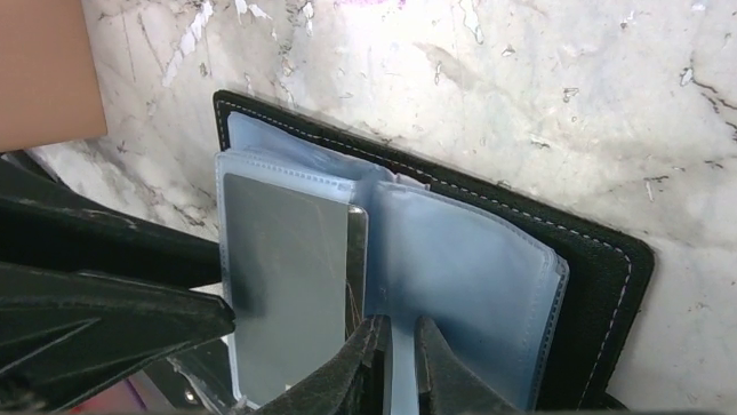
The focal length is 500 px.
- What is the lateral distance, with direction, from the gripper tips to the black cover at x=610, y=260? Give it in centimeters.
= right 5
